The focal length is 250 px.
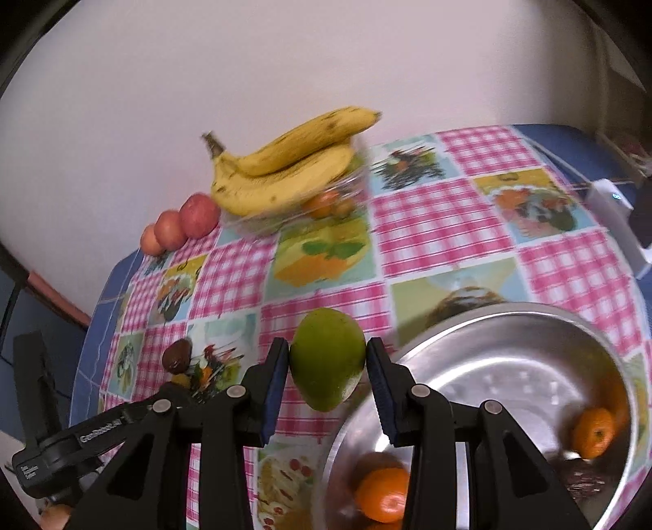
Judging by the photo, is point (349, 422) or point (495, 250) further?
point (495, 250)

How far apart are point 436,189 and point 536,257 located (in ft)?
0.450

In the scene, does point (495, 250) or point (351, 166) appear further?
point (351, 166)

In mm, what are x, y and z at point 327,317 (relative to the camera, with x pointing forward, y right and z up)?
(117, 1, -18)

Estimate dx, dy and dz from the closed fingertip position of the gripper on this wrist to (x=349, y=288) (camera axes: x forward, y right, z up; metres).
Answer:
(0.089, 0.020, 0.030)

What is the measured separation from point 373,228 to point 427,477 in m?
0.231

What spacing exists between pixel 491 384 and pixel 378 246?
156 mm

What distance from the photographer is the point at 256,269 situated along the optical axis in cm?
28.3

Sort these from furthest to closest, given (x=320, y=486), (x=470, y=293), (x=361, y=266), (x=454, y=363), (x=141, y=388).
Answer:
(x=141, y=388) → (x=361, y=266) → (x=470, y=293) → (x=454, y=363) → (x=320, y=486)

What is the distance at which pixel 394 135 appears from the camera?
0.324 meters

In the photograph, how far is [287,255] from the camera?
27.6 cm

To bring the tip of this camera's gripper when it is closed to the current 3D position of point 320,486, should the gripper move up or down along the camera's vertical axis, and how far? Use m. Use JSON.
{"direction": "down", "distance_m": 0.092}

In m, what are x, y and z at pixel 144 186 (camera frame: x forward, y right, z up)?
(0.409, -0.387, 0.201)

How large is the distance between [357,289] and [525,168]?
0.879 feet

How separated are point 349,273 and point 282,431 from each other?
15.0cm

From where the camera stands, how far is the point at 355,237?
25.0 centimetres

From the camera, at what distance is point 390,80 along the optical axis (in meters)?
0.258

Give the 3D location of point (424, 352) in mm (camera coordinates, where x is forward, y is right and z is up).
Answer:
(144, 63, -45)

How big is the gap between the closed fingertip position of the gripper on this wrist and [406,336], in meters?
0.078

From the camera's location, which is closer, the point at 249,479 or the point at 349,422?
the point at 349,422

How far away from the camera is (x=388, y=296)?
19.9 cm

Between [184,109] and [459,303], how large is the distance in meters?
0.462

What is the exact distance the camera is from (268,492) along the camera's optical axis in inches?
5.81

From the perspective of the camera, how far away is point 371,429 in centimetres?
14.2

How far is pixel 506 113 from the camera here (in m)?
0.254

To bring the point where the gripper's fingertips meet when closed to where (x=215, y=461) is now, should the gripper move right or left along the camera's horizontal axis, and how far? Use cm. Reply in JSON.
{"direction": "left", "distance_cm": 2.8}

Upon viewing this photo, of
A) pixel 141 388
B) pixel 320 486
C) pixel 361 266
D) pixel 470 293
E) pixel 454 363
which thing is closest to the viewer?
pixel 320 486
